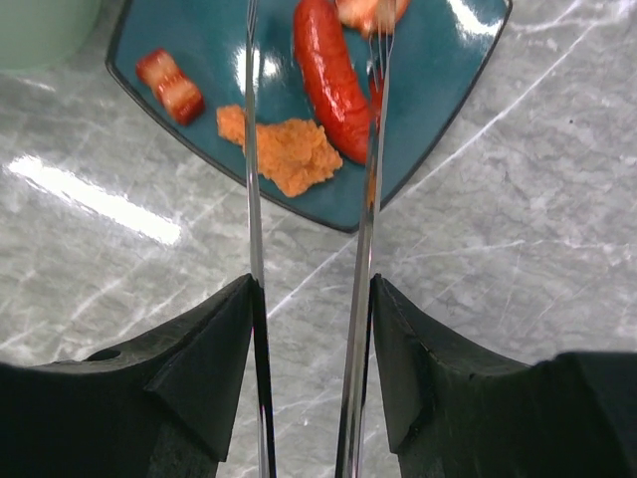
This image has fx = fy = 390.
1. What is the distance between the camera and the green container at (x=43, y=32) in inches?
7.4 inches
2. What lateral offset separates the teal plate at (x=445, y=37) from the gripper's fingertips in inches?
Right 2.9 inches
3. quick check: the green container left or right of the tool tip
Left
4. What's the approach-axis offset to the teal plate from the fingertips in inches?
6.2 inches
